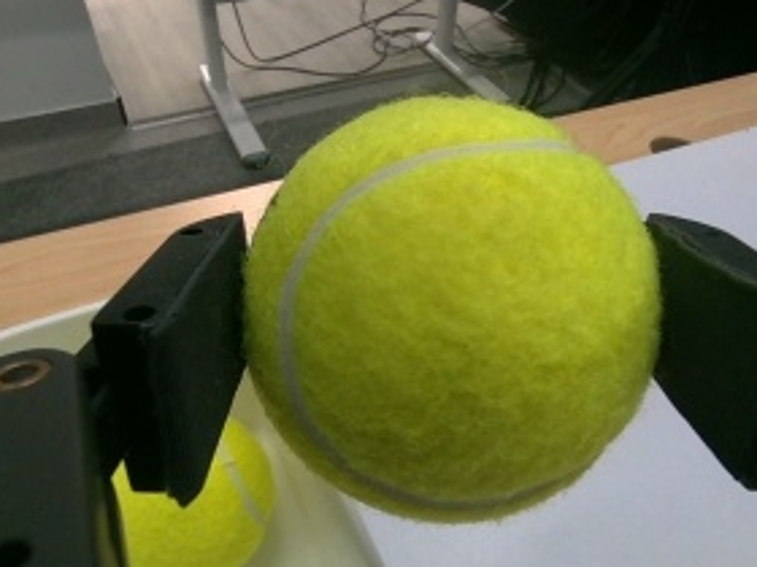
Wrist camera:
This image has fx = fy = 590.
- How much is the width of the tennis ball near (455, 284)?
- approx. 0.065 m
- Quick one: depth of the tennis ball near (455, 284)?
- approx. 0.079 m
